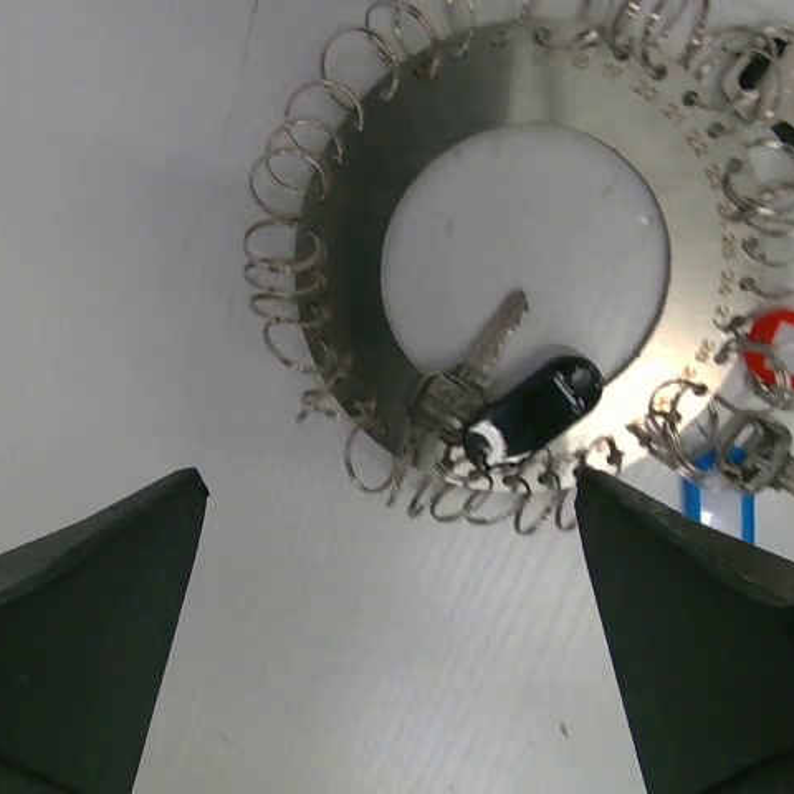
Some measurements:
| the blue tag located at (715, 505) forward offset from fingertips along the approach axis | 3 cm. |
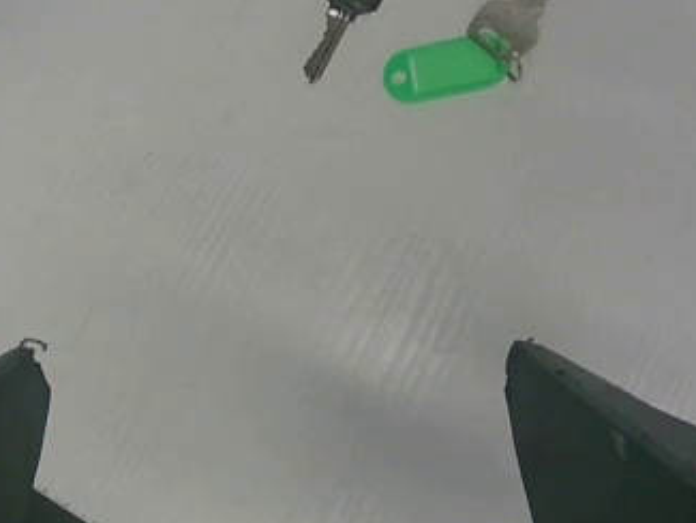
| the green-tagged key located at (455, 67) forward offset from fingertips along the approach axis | 18 cm. |
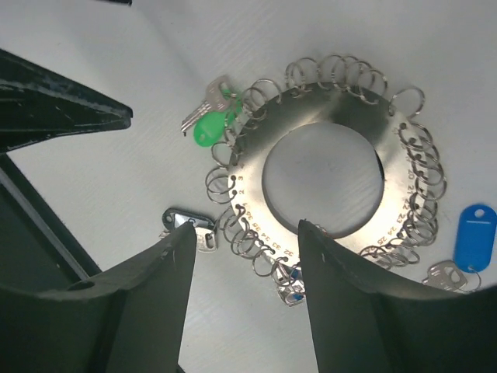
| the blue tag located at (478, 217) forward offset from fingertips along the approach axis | 3 cm. |
